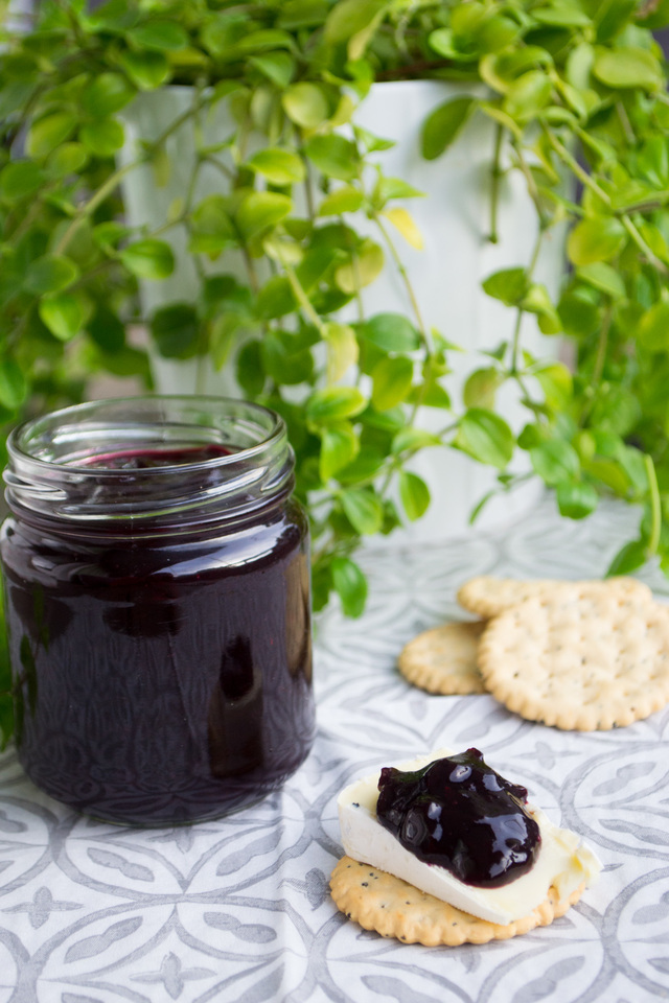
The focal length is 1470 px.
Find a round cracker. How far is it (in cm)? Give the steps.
Position in the image: (424, 909)
Endpoints: (332, 894), (560, 915)
Size in pixels = √((560 - 332)² + (915 - 894)²) = 229 px
Physical size ≈ 5.0 cm
Depth = focal length × physical size / size in pixels = 1470 × 5.0 / 229 = 32.1 cm
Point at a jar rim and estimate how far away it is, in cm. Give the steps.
Position in the image: (141, 402)
Endpoints: (7, 440), (283, 423)
Size in pixels = √((283 - 7)² + (440 - 423)²) = 277 px
Physical size ≈ 7.0 cm
Depth = focal length × physical size / size in pixels = 1470 × 7.0 / 277 = 37.1 cm
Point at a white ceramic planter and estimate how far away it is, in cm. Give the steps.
Position in the image: (425, 269)
Endpoints: (162, 90), (535, 491)
Size in pixels = √((535 - 162)² + (491 - 90)²) = 548 px
Physical size ≈ 17.5 cm
Depth = focal length × physical size / size in pixels = 1470 × 17.5 / 548 = 46.9 cm
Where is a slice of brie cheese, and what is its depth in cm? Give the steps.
Position in the image: (439, 881)
Endpoints: (341, 824), (587, 883)
Size in pixels = √((587 - 341)² + (883 - 824)²) = 253 px
Physical size ≈ 5.6 cm
Depth = focal length × physical size / size in pixels = 1470 × 5.6 / 253 = 32.5 cm
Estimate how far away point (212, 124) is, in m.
0.445
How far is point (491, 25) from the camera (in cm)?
40.4
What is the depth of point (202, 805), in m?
0.352
